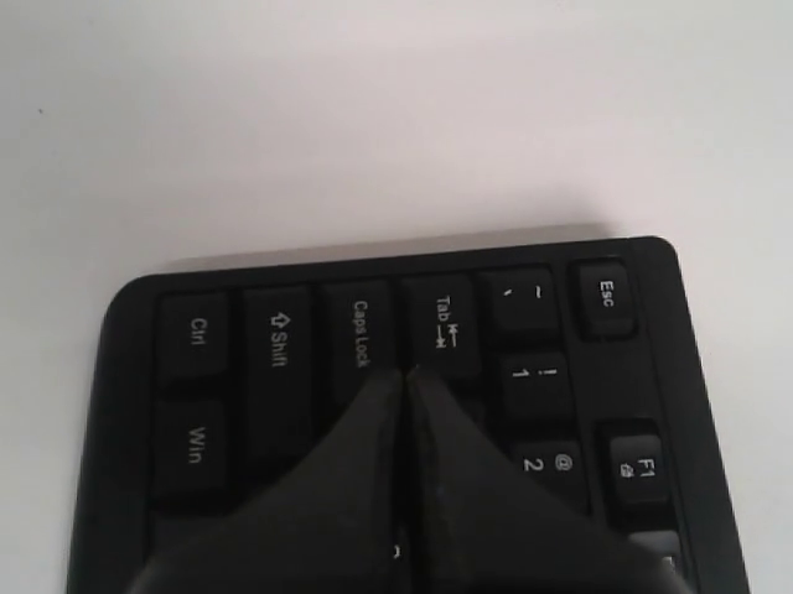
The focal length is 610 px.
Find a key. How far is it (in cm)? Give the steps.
Location: (441, 312)
Edges: (437, 278), (449, 380)
Span in the image = √((449 − 437)² + (380 − 278)²) = 103 px
True span ≈ 2.3 cm
Distance from the camera = focal length × true span / span in the image = 610 × 2.3 / 103 = 13.6 cm
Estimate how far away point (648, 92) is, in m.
0.175
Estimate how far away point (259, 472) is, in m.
0.129
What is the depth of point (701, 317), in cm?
15.7
